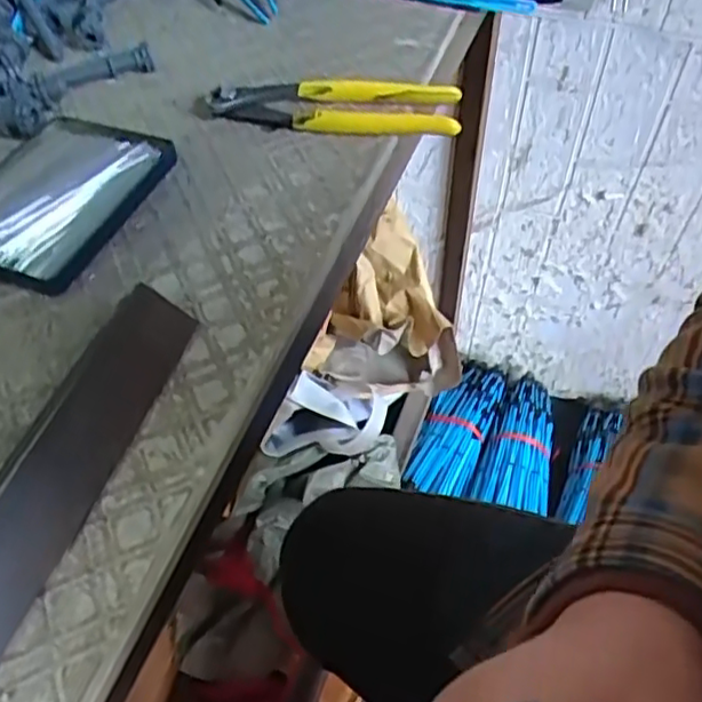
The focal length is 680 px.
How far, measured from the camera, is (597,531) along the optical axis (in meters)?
0.236

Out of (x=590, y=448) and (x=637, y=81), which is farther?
(x=590, y=448)

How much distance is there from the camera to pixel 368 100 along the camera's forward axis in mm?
454

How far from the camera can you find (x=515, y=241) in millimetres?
983

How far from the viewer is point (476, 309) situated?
3.702ft

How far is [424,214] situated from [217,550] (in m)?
0.559

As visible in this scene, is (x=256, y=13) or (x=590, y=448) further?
(x=590, y=448)

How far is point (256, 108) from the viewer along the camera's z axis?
452 millimetres

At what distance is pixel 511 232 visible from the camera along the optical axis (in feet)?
3.194

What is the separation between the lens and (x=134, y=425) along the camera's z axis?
12.45 inches

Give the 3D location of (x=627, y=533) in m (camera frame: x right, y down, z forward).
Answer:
(0.091, 0.060, 0.226)

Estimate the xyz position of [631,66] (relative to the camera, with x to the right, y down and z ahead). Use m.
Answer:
(0.303, -0.307, 0.739)

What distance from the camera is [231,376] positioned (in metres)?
0.333

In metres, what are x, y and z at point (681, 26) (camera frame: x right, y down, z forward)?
(0.338, -0.331, 0.700)

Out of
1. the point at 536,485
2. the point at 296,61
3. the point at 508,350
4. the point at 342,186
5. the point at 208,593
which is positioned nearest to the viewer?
the point at 342,186

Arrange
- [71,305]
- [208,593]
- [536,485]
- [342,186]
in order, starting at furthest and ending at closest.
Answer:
[536,485], [208,593], [342,186], [71,305]

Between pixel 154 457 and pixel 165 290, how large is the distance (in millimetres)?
101

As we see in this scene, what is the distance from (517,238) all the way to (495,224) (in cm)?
3.7

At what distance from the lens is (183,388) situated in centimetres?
33.1

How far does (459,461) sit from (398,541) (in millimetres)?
534

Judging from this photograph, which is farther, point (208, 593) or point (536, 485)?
point (536, 485)

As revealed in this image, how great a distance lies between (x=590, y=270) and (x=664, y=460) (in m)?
0.773

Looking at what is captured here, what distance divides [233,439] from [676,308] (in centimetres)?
84.4
